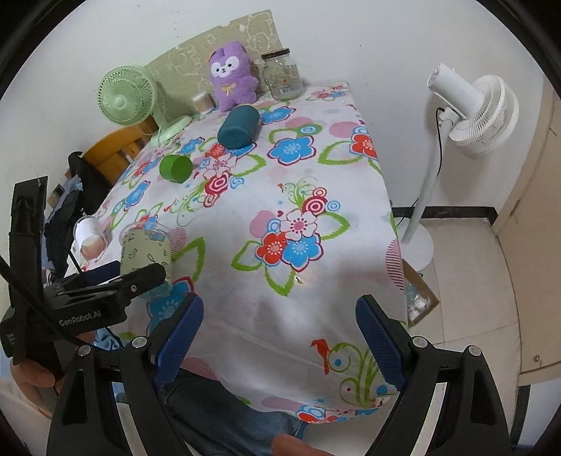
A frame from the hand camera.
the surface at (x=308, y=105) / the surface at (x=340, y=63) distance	250 millimeters
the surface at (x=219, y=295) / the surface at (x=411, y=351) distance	187 millimeters
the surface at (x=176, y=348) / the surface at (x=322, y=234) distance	177 millimeters
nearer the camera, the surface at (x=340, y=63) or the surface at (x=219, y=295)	the surface at (x=219, y=295)
